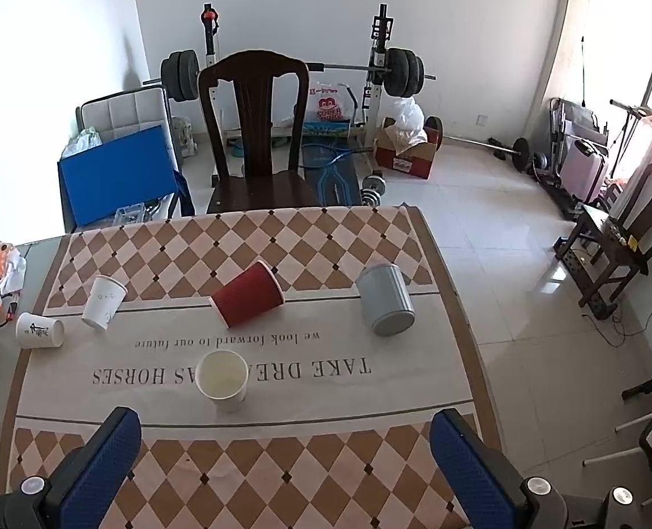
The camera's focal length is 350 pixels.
Compute the depth of the surface at <8, 398> in camera coordinates. Report lengths in millimeters. Leave out the unit. Answer: 419
If I drew a straight line from the surface at <355, 506> to the red ribbed cup near <248, 295>, how long would it be (millimeters)? Leave out the unit. Answer: 365
How much more remote from the camera is the red ribbed cup near <248, 295> than the white paper cup near <222, 377> (millimeters)? Leave out the unit. Answer: 92
Is the grey cup near <385, 298> farther from the camera than the surface at <251, 138>, or is it the other way around? Answer: surface at <251, 138>
How do the surface at <492, 152> and the surface at <355, 506> compare, which is closer to the camera? Answer: surface at <355, 506>
